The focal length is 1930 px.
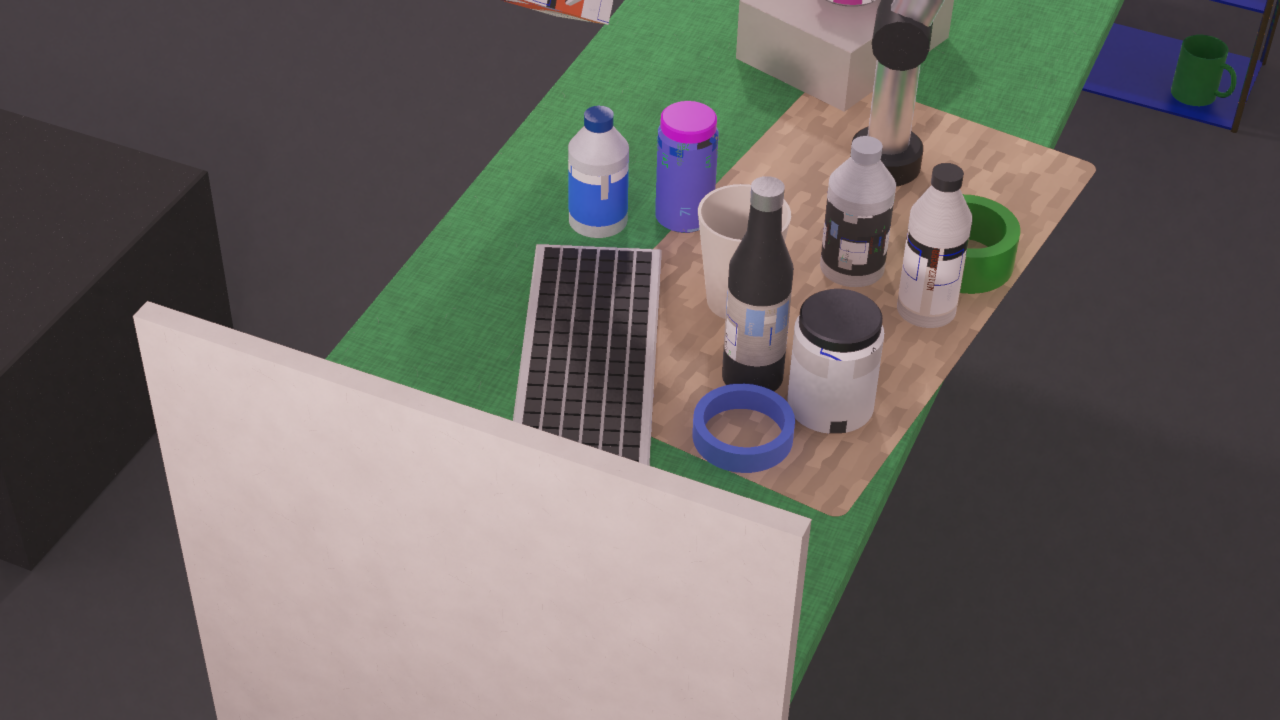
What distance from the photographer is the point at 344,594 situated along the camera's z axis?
1.692 m

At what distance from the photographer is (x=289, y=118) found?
11.766ft

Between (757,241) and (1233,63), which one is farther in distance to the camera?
(1233,63)

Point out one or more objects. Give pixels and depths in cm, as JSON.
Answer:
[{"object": "bottle", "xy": [935, 251], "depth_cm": 187.4}]

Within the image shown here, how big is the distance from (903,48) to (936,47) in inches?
13.31

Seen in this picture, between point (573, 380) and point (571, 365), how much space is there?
0.021 meters

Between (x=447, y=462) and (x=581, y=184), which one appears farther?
(x=581, y=184)

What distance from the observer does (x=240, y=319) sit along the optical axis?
3171mm

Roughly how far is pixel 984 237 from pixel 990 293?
0.263 feet

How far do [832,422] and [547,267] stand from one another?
0.354 m

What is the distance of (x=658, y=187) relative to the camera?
2.021 metres

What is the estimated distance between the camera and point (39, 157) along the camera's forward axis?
9.520 feet

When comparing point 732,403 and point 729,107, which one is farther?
point 729,107

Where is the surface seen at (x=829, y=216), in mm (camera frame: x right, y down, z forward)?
(191, -145, 1949)

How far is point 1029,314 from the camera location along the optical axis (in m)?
3.220

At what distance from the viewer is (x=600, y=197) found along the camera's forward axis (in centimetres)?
200.0

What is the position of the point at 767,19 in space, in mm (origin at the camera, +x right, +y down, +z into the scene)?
(146, -391, 2219)

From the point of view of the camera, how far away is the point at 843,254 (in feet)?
6.430
